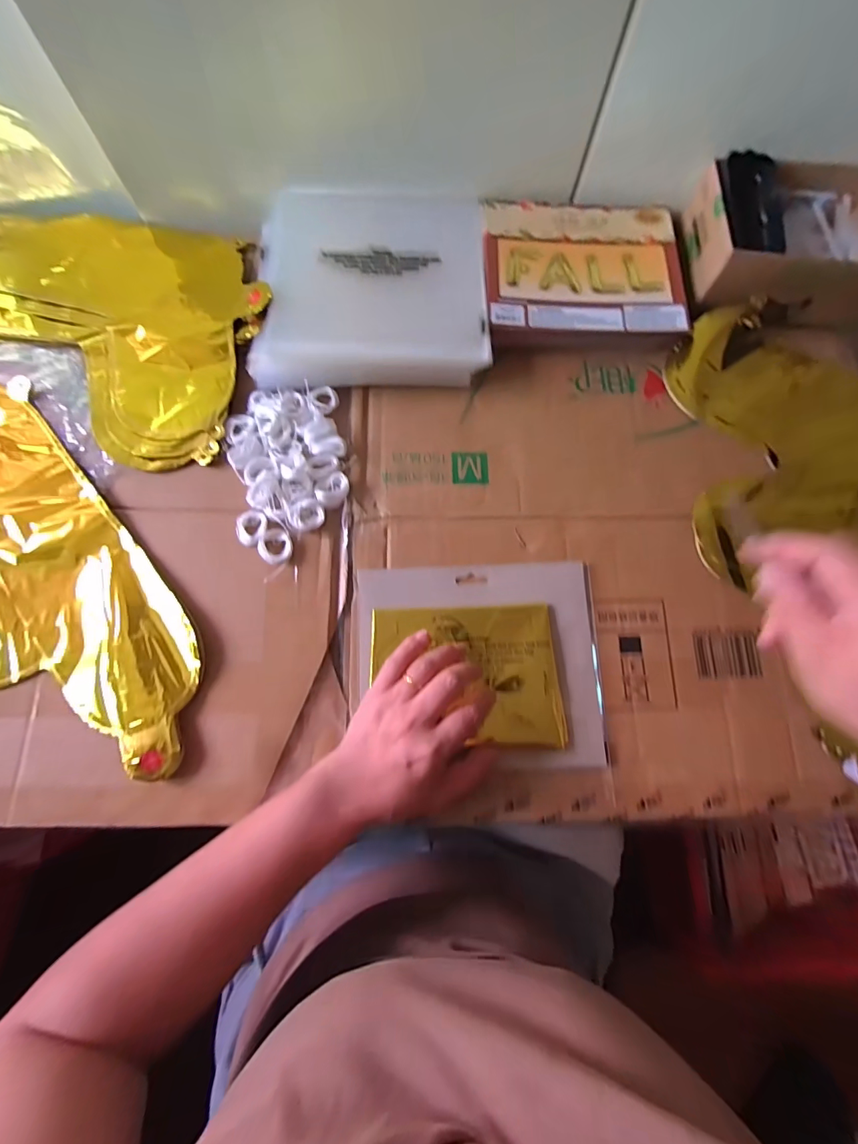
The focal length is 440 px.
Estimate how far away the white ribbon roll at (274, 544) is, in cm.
37.6
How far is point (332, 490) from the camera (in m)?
0.379
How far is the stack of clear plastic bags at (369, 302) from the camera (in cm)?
43.2
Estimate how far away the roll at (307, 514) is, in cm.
37.8
